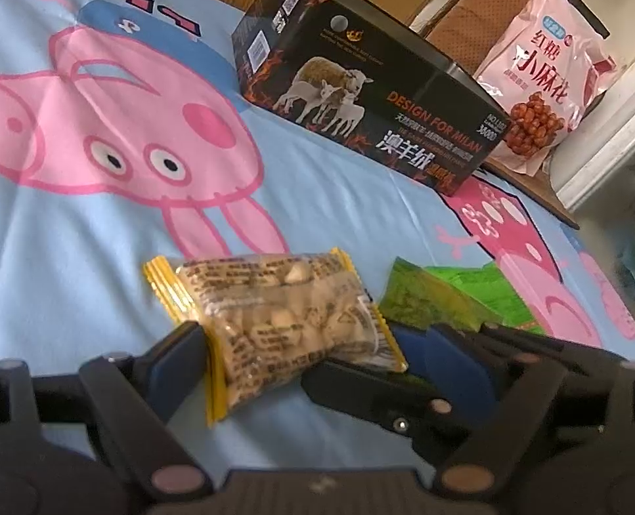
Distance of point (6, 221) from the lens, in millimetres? About 137 mm
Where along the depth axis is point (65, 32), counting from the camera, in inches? About 8.7 in
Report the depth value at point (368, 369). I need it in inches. About 6.4 in
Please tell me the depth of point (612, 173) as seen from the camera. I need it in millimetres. About 738 mm
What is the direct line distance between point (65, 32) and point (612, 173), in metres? About 0.834 m
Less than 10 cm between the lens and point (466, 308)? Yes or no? No
